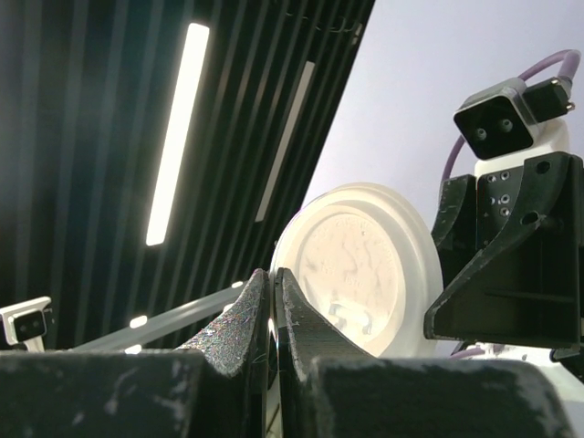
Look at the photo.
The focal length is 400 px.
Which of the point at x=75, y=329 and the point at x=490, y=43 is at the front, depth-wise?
the point at x=490, y=43
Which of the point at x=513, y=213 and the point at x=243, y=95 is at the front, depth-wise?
the point at x=513, y=213
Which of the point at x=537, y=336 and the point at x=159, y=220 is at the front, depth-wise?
the point at x=537, y=336
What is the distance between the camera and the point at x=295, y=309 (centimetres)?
approximately 10.0 centimeters
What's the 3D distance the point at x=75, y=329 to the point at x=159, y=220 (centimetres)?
approximately 69.6 centimeters
